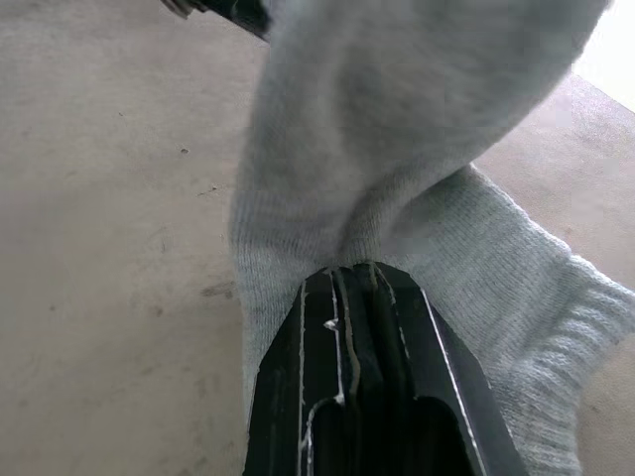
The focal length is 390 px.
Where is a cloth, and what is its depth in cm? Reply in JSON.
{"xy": [384, 94], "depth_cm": 7.9}
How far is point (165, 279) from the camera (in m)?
0.099
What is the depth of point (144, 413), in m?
0.084
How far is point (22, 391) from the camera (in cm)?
8.5
